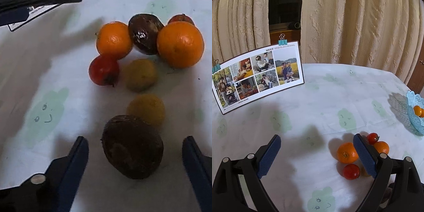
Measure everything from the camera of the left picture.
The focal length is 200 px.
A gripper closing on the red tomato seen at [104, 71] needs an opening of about 0.028 meters.
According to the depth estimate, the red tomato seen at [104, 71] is 0.168 meters from the camera.
